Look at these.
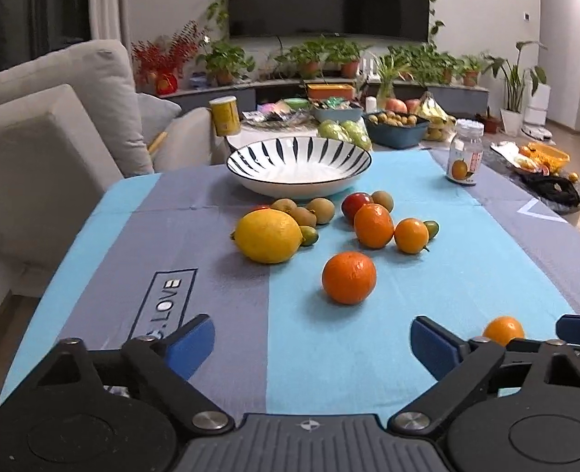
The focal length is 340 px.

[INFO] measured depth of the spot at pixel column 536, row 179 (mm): 888
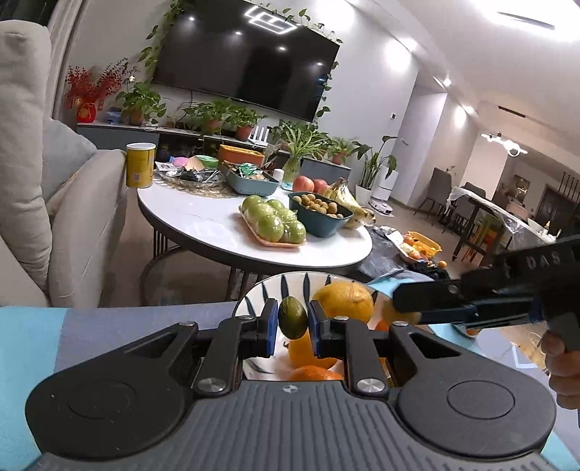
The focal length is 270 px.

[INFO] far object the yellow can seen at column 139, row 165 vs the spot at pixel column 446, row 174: spot at pixel column 446, row 174
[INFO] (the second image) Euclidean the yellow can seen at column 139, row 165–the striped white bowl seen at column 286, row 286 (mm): 631
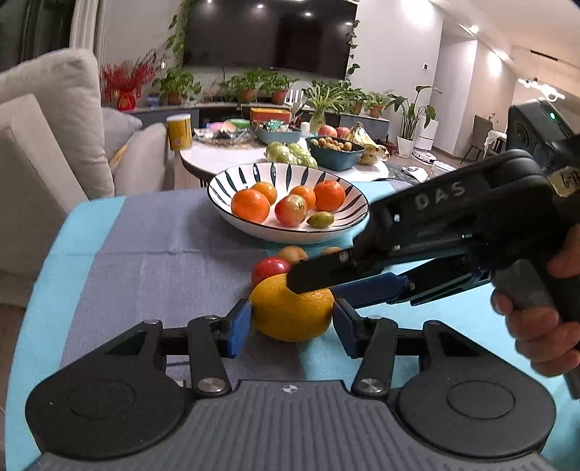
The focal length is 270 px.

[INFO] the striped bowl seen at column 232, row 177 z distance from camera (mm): 332
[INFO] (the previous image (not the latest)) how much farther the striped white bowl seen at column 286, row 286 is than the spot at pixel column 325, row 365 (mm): 62
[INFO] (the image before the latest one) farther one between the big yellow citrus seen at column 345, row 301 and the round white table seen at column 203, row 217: round white table
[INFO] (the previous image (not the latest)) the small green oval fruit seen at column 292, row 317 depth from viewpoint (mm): 146
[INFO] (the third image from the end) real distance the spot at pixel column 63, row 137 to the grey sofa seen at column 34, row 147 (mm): 66
